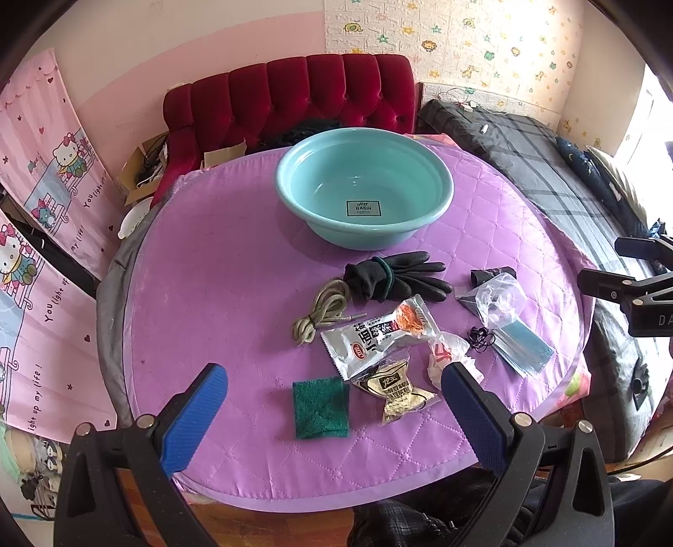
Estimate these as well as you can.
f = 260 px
Camera-to-point at (x=522, y=341) range? A rough figure will do. Don't use digits.
twenty-eight centimetres

Camera-to-point at (x=429, y=393) range? A rough figure will do. Don't use digits.
twenty-seven centimetres

Camera-to-point at (x=490, y=110) range? A rough figure will do. Don't use digits.
one hundred fourteen centimetres

Camera-to-point at (x=458, y=430) range? A rough figure will do. Don't use digits.
twenty-seven centimetres

Camera-to-point at (x=470, y=247) range? A rough figure will do. Don't use digits.
thirty-nine centimetres

Camera-to-point at (x=399, y=329) range? A rough figure will do. Don't use digits.
thirty-one centimetres

From the point at (x=429, y=393), how far is the point at (x=458, y=430)? A rough figure will do. Don't use digits.
eight centimetres

I'd like the distance from the camera to the point at (x=337, y=499). A rough figure will do. Don't use digits.
twenty-four centimetres

